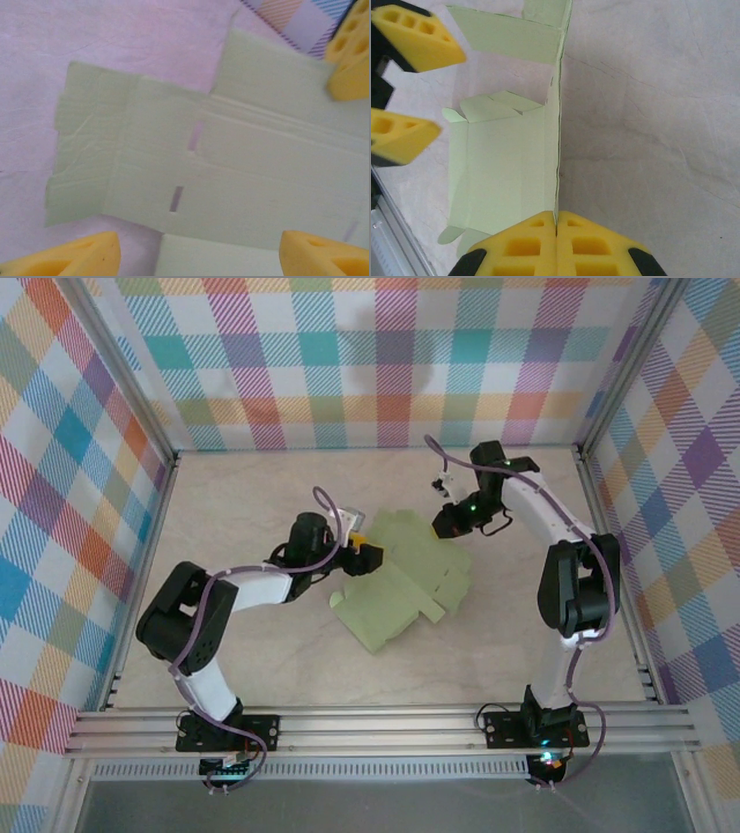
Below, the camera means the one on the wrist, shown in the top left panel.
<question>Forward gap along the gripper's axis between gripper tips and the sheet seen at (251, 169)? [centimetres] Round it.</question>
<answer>8 centimetres</answer>
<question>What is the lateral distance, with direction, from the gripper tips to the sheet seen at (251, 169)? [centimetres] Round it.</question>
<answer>4 centimetres to the right</answer>
